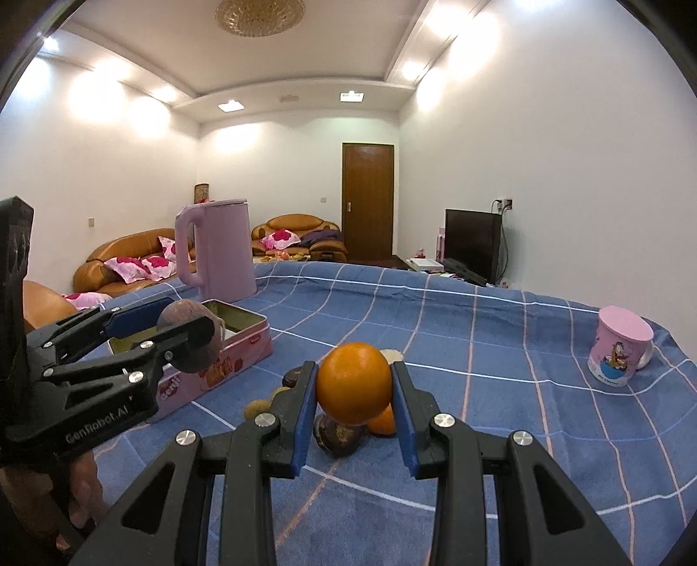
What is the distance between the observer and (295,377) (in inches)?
10.23

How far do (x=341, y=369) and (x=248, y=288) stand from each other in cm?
50.9

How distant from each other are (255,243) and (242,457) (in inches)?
151.83

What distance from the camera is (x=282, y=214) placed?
423.0 cm

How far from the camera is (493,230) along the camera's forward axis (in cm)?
145.3

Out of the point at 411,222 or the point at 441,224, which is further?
the point at 411,222

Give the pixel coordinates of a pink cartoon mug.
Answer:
(620, 350)

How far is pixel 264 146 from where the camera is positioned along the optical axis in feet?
12.605

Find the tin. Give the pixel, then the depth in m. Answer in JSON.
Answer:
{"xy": [244, 348], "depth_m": 0.298}

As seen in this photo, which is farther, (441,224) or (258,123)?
(258,123)

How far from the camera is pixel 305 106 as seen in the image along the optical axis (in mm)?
3595

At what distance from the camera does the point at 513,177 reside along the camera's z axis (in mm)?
1344

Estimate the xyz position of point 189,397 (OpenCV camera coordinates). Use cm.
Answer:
(-17.3, 10.5, 23.4)

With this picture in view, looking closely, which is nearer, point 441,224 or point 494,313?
point 494,313

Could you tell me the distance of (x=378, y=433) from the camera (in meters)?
0.206

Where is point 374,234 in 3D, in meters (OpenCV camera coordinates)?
(0.392, -1.128, 4.513)

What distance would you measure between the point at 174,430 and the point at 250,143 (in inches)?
190.21

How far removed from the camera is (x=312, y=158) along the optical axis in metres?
4.004

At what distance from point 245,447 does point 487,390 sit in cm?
27.4
